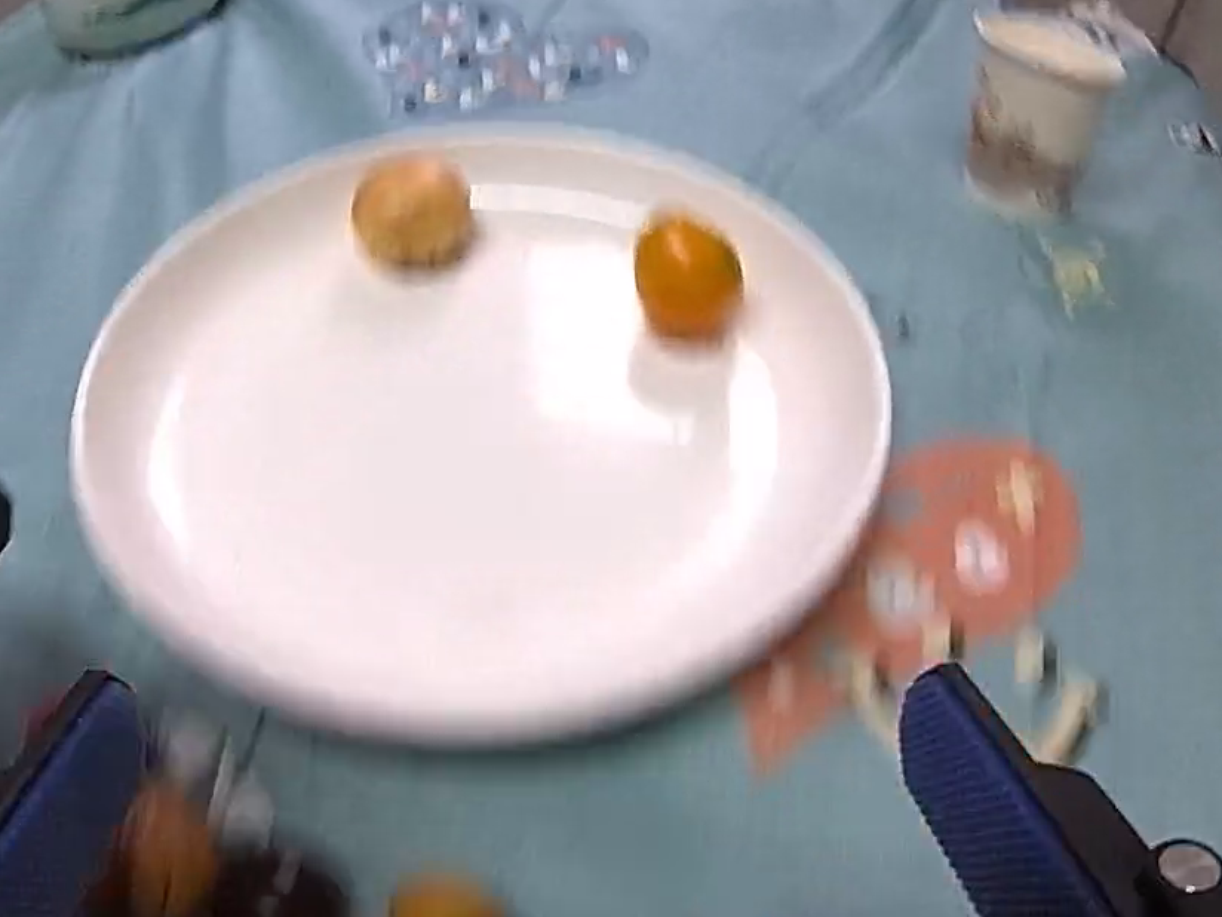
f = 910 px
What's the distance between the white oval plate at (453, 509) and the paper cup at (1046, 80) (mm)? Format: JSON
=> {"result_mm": 300}
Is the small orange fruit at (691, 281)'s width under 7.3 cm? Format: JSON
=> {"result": true}
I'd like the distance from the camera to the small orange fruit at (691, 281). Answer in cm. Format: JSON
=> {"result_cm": 29.9}
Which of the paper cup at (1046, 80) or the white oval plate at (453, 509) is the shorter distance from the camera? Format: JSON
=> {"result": "white oval plate"}
